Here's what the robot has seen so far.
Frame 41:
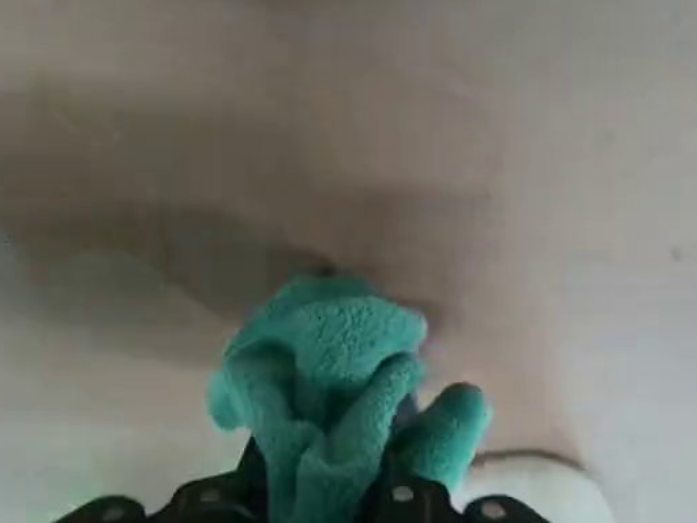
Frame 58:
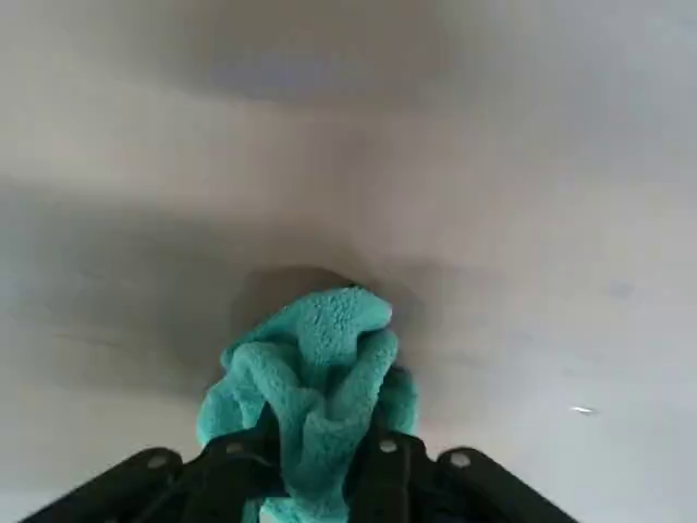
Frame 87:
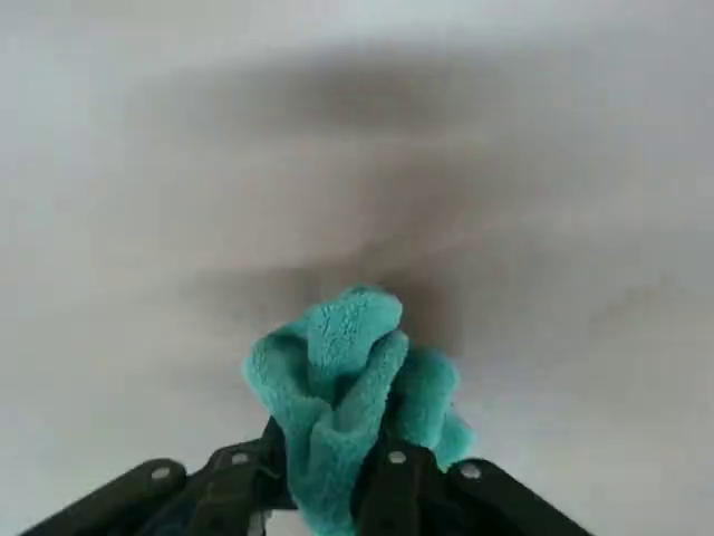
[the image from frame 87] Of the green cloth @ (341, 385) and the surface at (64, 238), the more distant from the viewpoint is the surface at (64, 238).
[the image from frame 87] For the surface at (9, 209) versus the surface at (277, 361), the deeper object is the surface at (9, 209).
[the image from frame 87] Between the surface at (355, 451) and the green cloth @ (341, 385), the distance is 3 centimeters.
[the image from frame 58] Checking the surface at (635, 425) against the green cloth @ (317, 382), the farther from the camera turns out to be the surface at (635, 425).
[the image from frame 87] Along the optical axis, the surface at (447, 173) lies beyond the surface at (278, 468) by 8 centimeters.
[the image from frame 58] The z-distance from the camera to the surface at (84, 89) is 12 centimeters.
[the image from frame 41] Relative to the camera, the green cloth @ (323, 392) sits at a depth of 13 centimeters.
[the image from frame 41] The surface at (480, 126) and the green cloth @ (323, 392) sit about 10 centimeters from each other.
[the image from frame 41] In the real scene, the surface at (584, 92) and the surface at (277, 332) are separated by 12 centimeters, point to point.
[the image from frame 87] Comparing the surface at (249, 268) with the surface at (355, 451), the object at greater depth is the surface at (249, 268).
